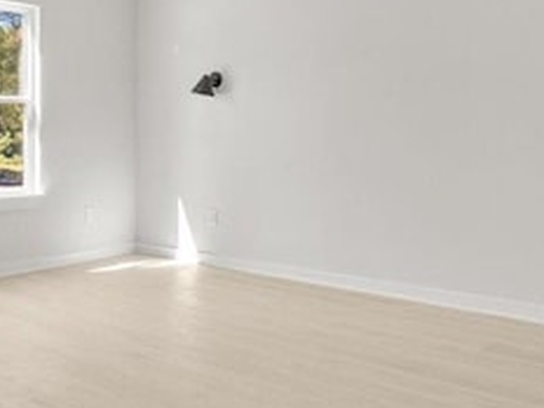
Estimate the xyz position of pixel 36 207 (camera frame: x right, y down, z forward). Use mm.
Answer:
(-1956, 35, 5515)

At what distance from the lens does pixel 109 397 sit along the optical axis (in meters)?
3.02

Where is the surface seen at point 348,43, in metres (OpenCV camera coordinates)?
(0.52, -1.18, 5.17)

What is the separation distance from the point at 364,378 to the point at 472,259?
1.66 metres

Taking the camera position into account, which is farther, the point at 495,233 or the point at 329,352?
the point at 495,233

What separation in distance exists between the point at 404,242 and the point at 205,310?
148 cm

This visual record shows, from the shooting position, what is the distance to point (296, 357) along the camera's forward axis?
373 centimetres

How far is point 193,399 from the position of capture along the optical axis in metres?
3.06

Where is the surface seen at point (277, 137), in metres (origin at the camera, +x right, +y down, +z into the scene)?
(0.01, -0.54, 5.54)

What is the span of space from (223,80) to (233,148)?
0.58 meters

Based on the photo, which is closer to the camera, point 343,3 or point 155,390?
point 155,390

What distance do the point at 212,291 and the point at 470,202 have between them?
1.81 m

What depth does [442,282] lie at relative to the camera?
4.95m

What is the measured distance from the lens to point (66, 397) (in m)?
2.98

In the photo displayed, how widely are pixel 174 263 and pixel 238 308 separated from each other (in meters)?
1.52

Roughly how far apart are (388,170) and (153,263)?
216 centimetres

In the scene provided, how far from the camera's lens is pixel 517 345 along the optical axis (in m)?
4.13

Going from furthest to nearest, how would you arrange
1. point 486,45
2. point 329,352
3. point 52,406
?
point 486,45 > point 329,352 > point 52,406

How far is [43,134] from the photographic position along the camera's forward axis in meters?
5.54

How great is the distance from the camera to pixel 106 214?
6.19 m

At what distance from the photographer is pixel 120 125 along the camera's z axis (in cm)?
623

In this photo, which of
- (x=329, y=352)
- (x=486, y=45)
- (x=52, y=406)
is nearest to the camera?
(x=52, y=406)

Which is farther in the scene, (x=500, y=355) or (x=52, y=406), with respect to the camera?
(x=500, y=355)
